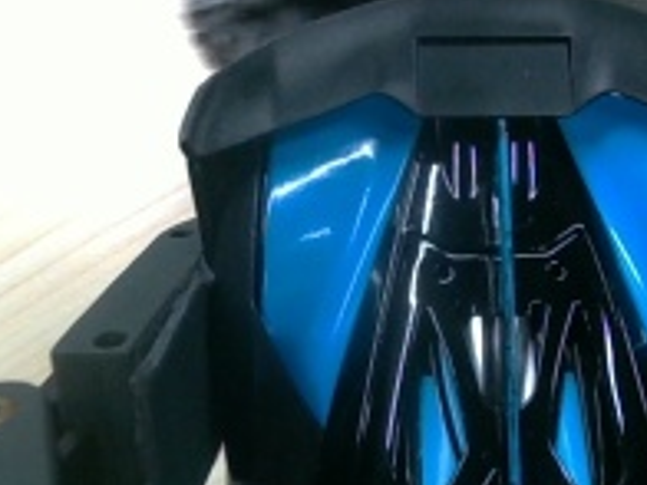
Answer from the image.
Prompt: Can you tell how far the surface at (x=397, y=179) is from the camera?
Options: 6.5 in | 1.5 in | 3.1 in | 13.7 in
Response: 3.1 in

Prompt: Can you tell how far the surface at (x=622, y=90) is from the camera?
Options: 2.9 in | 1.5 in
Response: 2.9 in

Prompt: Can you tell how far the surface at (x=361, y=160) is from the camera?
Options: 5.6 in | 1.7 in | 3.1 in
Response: 3.1 in

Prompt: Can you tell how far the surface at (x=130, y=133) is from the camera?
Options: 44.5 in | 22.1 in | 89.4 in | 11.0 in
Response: 11.0 in

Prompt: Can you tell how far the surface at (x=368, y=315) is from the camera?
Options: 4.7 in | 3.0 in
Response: 3.0 in

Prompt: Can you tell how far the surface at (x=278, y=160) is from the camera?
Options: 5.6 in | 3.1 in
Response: 3.1 in

